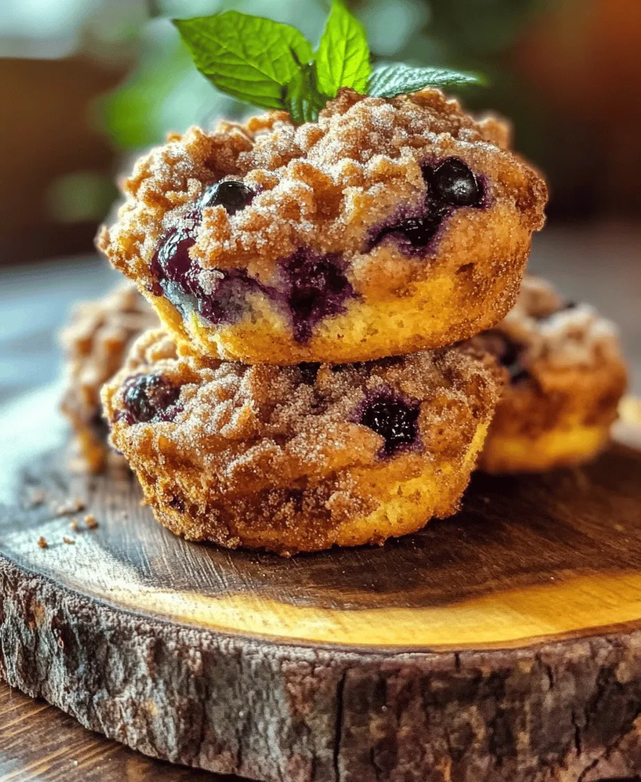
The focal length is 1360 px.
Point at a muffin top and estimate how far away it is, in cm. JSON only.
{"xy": [311, 185], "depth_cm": 22.5}
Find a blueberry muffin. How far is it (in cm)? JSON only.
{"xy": [332, 230], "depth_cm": 22.1}
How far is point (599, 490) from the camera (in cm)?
27.3
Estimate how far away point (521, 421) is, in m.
0.291
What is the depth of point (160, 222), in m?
0.232
